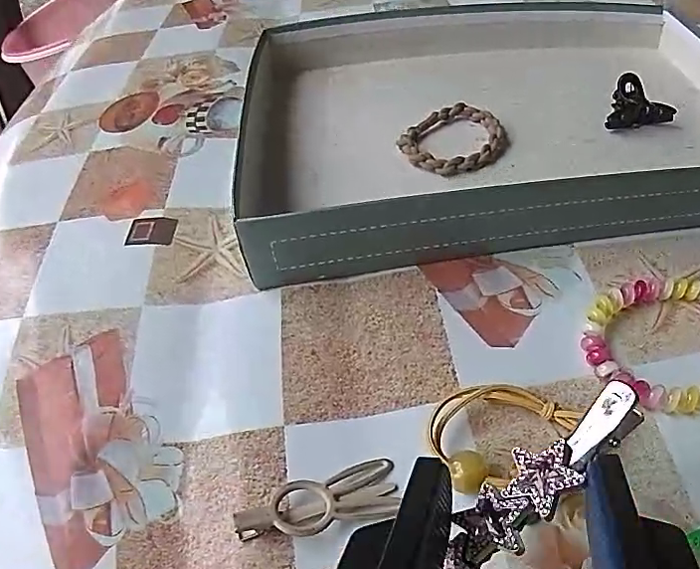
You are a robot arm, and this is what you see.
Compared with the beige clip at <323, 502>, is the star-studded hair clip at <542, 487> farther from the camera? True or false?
false
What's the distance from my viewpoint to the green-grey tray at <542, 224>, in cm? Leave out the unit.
24.5
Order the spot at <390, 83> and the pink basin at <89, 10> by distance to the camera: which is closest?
spot at <390, 83>
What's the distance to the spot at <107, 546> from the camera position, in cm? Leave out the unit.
18.3
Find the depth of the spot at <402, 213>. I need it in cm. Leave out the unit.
23.4
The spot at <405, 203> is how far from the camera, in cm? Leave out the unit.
23.1
